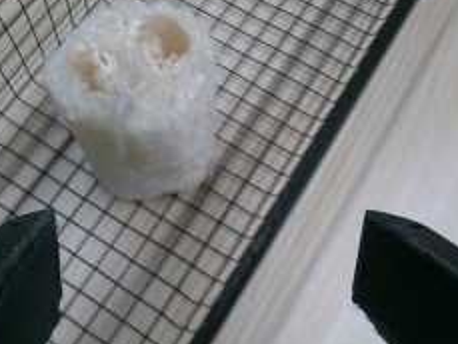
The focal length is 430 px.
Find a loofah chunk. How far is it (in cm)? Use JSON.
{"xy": [139, 95], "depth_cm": 14.0}
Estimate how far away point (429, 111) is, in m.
0.238
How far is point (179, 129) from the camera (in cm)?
14.5
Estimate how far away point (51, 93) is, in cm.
14.8
